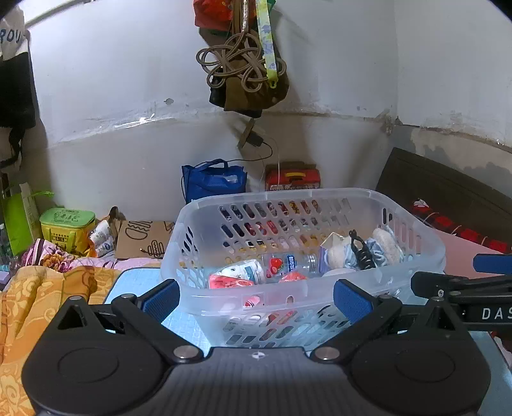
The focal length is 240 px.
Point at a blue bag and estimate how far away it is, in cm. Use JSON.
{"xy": [203, 181], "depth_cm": 86.5}
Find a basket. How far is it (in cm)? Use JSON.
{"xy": [217, 231], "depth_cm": 32.0}
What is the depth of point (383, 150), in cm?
112.6
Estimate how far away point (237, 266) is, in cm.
29.4
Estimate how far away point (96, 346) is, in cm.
5.2
